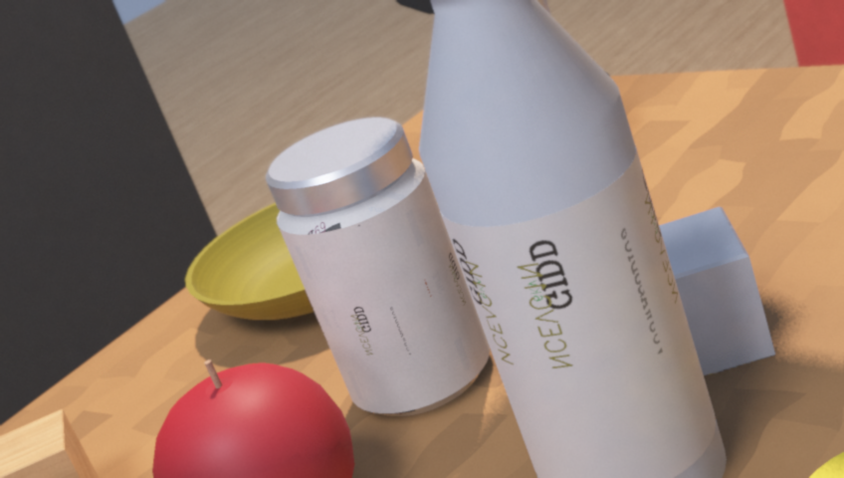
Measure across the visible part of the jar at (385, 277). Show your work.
Actual size ~ 11.7 cm
Endpoints: (323, 130), (439, 406)
Size in the image = sqrt((439 - 323)**2 + (406 - 130)**2) = 299 px
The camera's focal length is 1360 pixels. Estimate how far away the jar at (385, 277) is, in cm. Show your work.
Depth = focal length * actual size / size in the image = 1360 * 11.7 / 299 = 53.2 cm
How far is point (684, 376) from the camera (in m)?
0.42
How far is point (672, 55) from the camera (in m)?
3.24
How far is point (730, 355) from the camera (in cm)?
48.8
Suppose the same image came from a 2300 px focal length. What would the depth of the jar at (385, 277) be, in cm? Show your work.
Depth = focal length * actual size / size in the image = 2300 * 11.7 / 299 = 90.0 cm
